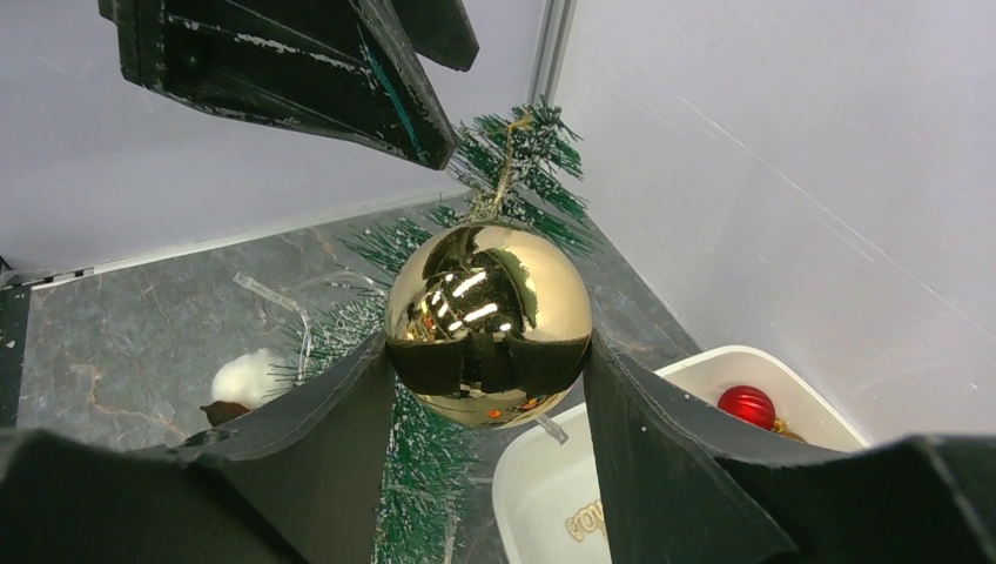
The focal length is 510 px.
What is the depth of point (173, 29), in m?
0.12
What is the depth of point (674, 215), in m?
0.62
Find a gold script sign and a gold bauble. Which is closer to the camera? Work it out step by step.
Gold script sign: pixel (586, 522), depth ~ 47.4 cm
Gold bauble: pixel (489, 306), depth ~ 12.5 cm
Depths: 12.5 < 47.4
Closer: gold bauble
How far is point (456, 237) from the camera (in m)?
0.14
